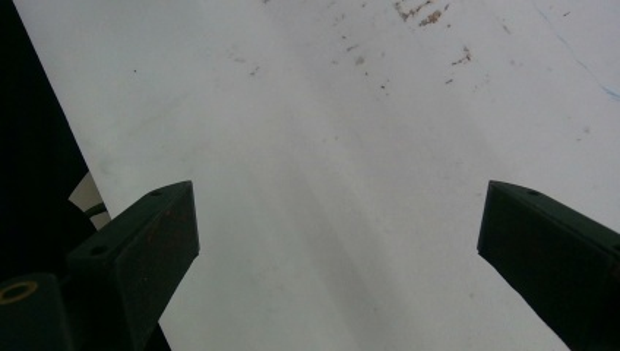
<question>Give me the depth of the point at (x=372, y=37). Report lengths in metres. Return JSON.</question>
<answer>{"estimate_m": 0.205}</answer>
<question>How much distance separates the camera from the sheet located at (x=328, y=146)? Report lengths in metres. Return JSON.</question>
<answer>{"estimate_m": 0.196}</answer>
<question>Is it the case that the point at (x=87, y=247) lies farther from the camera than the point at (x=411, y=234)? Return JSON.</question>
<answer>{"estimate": false}</answer>
